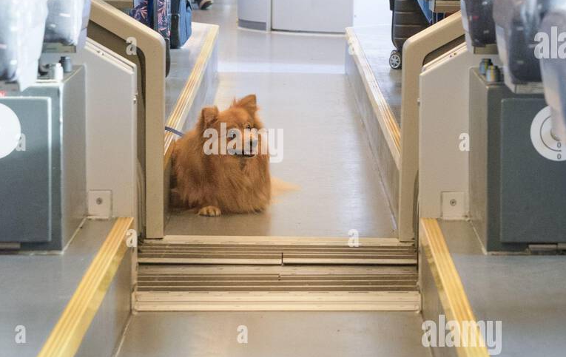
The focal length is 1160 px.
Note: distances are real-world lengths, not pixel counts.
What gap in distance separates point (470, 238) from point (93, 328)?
1.32m

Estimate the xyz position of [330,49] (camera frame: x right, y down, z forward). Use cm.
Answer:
(42, -115, 1038)

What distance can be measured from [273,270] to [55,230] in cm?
94

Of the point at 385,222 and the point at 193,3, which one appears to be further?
the point at 193,3

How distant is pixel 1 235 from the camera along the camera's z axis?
136 inches

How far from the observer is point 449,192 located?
406 centimetres

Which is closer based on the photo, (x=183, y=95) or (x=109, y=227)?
(x=109, y=227)

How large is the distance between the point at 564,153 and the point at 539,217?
0.21 m

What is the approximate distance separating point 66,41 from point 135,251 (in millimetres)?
1005

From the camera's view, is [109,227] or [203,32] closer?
[109,227]

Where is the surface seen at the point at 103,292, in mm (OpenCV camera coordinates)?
(-500, 317, 3219)

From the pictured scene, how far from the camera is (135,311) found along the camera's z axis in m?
3.92

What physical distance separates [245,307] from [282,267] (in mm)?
341

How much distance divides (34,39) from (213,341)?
122 cm

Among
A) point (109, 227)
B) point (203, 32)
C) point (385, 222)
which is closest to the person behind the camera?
point (109, 227)

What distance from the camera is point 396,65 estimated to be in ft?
24.5

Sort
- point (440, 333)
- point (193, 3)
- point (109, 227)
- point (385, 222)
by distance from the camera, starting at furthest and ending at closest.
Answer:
point (193, 3), point (385, 222), point (109, 227), point (440, 333)

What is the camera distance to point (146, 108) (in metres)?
4.25

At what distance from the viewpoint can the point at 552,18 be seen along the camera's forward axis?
2.36 meters

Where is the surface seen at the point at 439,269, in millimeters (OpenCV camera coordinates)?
(451, 263, 3385)

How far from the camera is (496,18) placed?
2.90 meters

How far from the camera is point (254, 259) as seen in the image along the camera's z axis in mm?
4194

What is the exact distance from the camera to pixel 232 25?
12176 millimetres
